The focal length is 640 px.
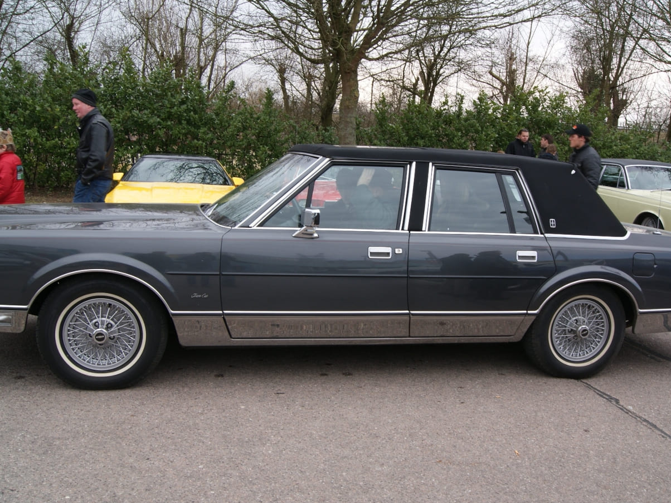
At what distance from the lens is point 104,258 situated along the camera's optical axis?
3.84m

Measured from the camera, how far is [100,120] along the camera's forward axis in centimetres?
636

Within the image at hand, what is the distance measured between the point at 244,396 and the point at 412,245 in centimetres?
145

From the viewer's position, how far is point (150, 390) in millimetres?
4066

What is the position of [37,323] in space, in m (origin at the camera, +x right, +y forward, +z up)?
(-1.79, 3.86, -0.44)

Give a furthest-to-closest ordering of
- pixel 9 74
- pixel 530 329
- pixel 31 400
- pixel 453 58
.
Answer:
pixel 453 58, pixel 9 74, pixel 530 329, pixel 31 400

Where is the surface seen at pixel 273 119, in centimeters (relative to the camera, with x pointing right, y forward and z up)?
(-150, 1551, 322)

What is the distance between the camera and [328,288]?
4.07 metres

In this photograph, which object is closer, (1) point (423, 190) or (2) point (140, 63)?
(1) point (423, 190)

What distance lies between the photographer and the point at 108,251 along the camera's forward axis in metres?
3.86

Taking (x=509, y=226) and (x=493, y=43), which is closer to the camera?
(x=509, y=226)

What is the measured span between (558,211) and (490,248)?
0.64 m

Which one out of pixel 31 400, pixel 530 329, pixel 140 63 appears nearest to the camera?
pixel 31 400

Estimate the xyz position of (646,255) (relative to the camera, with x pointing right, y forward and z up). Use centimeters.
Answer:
(221, 450, -3)

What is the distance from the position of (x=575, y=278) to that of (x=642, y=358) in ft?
4.60

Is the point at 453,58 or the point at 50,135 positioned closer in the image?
the point at 50,135

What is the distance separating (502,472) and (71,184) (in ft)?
44.7

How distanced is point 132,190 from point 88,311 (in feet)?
16.0

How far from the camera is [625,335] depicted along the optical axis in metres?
5.89

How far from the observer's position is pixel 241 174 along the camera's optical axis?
1536 cm

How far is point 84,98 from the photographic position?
6361mm

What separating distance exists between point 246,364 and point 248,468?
4.99ft

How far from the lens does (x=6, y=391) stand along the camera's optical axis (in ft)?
13.0
